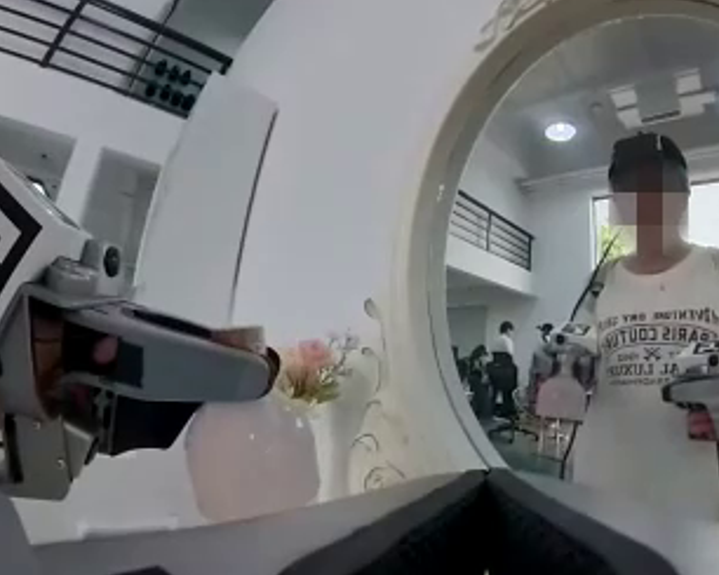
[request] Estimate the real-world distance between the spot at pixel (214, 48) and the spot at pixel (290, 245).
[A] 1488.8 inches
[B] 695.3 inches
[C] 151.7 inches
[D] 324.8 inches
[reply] C
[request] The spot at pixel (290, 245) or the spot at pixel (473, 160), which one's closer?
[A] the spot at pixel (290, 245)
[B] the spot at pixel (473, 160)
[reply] B
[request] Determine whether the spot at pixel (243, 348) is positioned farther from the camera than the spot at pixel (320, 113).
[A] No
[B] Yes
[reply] A
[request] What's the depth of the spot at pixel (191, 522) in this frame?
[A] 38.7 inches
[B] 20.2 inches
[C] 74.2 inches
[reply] A
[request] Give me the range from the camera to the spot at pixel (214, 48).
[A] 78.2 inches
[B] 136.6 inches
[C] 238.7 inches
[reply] B
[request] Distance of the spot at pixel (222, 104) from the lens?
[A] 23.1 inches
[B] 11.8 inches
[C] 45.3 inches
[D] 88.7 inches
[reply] C
